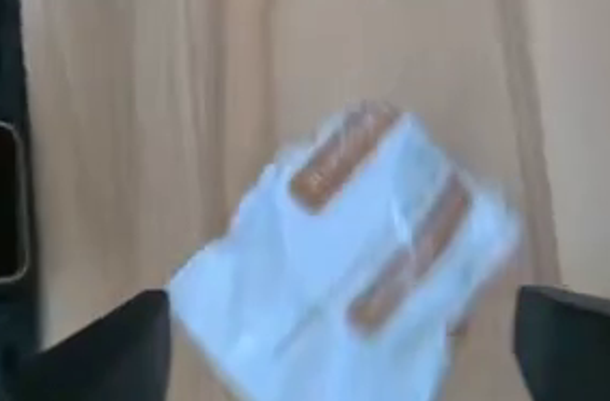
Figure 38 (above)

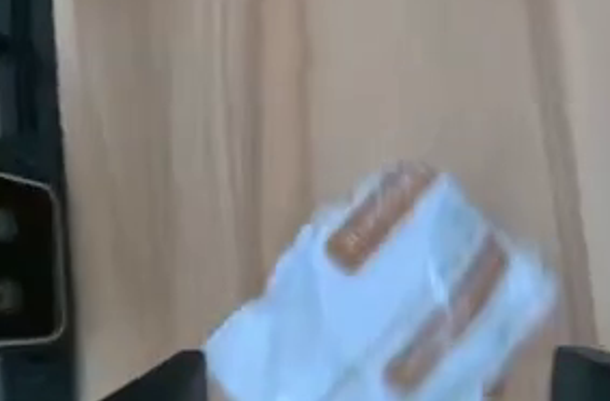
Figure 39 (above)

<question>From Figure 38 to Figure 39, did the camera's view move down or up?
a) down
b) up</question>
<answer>b) up</answer>
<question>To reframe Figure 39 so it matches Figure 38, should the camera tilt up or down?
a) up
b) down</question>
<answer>b) down</answer>
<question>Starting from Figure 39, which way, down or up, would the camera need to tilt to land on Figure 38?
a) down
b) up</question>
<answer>a) down</answer>
